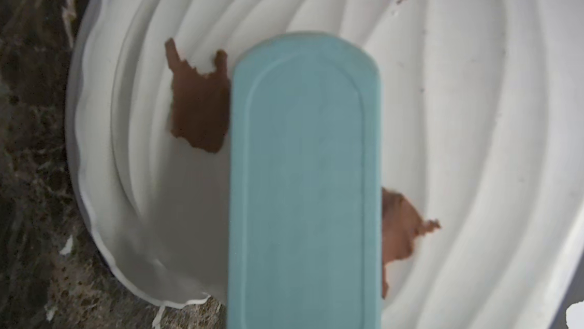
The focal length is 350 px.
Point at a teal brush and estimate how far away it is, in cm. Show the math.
Pixel: (331, 188)
Edges: (229, 262), (381, 265)
Apparent span = sqrt((381 - 229)^2 + (265 - 262)^2) = 152 px
Real span: about 3.2 cm
Depth = focal length * real span / apparent span = 350 * 3.2 / 152 = 7.4 cm
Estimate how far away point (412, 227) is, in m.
0.09
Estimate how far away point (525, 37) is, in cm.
8.4
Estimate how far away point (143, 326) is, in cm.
21.7
